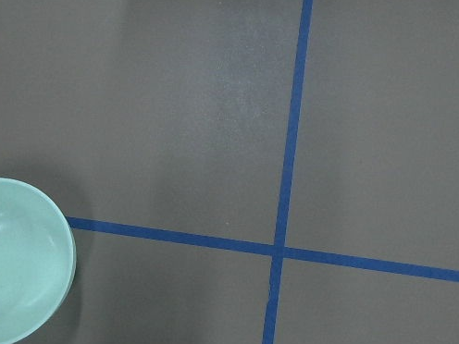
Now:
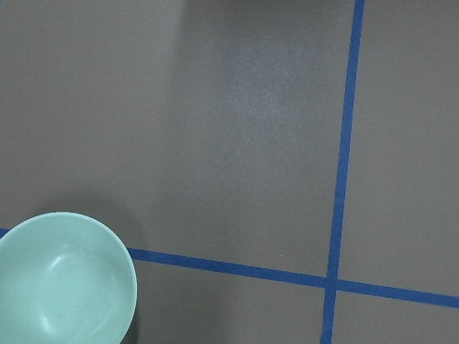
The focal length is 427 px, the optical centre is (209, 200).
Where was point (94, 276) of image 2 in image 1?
[36, 246]
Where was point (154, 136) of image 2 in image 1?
[99, 103]
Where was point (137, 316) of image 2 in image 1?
[80, 286]
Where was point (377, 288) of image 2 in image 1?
[324, 255]
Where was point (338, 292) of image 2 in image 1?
[284, 260]
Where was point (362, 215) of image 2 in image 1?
[310, 183]
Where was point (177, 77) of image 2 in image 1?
[124, 42]
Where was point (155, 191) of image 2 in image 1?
[101, 160]
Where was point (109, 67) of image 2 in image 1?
[54, 32]
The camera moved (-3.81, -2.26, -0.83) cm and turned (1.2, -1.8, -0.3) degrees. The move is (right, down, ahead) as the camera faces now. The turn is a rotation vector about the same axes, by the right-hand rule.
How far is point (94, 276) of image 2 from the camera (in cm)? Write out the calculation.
Same point in image 1: (36, 246)
Lens distortion: small
With the camera's turn undone = (36, 246) rotated by (-1.2, 1.8, 0.3) degrees = (51, 254)
Shift in x = 51 - 94 = -43 px
Pixels from centre = 51 - 209 = -158 px
Depth = (focal length × move right - pixels from centre × move ahead) / shift = (427 × (-3.81) - (-158) × (-0.83)) / (-43) = (-1626.87 - 131.14) / (-43) = -1758.01 / (-43) = 40.9 cm
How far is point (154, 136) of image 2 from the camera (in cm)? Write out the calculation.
Same point in image 1: (99, 103)
Lens distortion: small
With the camera's turn undone = (99, 103) rotated by (-1.2, 1.8, 0.3) degrees = (114, 113)
Shift in x = 114 - 154 = -40 px
Pixels from centre = 114 - 209 = -95 px
Depth = (focal length × move right - pixels from centre × move ahead) / shift = (427 × (-3.81) - (-95) × (-0.83)) / (-40) = (-1626.87 - 78.85) / (-40) = -1705.72 / (-40) = 42.6 cm
